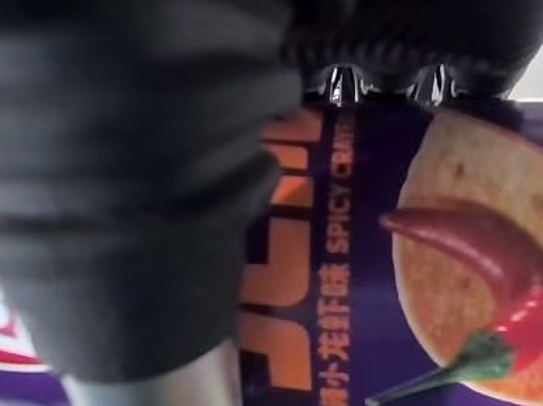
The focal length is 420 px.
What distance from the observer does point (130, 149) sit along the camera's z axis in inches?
1.94

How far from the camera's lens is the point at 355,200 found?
7.5 centimetres

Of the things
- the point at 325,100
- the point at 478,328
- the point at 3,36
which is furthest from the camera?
the point at 325,100

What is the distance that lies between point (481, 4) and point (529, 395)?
65 millimetres

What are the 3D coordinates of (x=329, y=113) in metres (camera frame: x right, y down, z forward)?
(0.011, -0.017, 0.083)

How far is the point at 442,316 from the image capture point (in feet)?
0.227

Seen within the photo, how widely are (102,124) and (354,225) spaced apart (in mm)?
43

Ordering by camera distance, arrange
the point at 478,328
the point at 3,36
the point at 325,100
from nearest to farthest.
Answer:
the point at 3,36
the point at 478,328
the point at 325,100

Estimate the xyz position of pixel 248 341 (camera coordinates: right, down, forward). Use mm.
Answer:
(-4, 25, 74)

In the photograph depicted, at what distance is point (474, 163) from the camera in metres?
0.074

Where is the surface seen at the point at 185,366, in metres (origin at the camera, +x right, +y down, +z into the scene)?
(-0.013, 0.024, 0.061)

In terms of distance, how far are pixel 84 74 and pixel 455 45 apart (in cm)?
5.9

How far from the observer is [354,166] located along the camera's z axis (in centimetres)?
7.7

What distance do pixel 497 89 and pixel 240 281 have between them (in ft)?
0.226

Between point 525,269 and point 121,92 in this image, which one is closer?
point 121,92

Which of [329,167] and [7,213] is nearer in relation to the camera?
[7,213]

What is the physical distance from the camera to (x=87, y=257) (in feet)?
0.174

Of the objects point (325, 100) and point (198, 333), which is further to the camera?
point (325, 100)

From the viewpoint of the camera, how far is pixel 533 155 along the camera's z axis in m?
0.072

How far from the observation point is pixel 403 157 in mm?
77

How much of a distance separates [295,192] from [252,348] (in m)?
0.029

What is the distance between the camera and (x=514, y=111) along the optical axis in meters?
0.080
